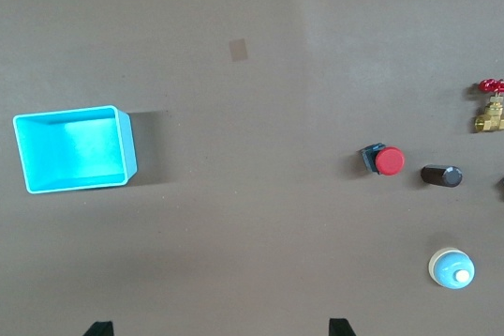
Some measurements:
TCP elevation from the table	41.1 centimetres
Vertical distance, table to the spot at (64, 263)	0.0 centimetres
